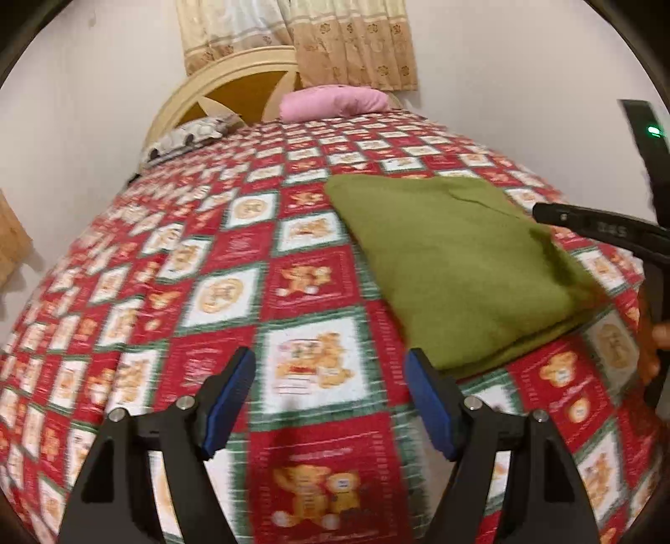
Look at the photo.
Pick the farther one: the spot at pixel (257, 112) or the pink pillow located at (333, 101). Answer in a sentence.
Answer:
I'd go with the spot at pixel (257, 112).
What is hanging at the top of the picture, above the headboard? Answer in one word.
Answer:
Curtains
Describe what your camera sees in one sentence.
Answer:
A folded green cloth lies on a bed with a red patchwork-style teddy-bear bedspread, with pillows and a curved headboard at the far end and gripper jaws in the foreground.
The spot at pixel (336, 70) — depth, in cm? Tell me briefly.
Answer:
About 117.5 cm.
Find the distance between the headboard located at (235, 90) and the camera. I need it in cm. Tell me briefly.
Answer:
Looks like 119.7 cm.
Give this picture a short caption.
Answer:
Folded green cloth on a bed
